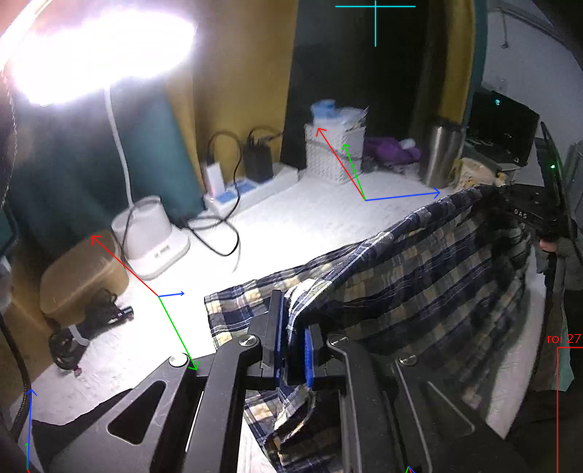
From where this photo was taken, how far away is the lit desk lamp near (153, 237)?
Its depth is about 0.299 m.
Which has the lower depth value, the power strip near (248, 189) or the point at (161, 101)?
Pretty sure it's the point at (161, 101).
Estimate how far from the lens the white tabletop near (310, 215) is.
Looks like 0.379 m.
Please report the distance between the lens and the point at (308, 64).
The camera is 0.384 m from the point at (308, 64).
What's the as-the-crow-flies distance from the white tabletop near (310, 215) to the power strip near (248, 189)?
They're about 0.123 m apart.
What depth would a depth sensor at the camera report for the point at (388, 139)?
About 0.469 m.
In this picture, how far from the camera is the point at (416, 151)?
Approximately 0.507 m.
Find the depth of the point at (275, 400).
It's roughly 0.165 m from the lens.
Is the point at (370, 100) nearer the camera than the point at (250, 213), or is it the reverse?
Going with the point at (250, 213).
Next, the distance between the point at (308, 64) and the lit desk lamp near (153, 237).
Straight line: 0.469 m.
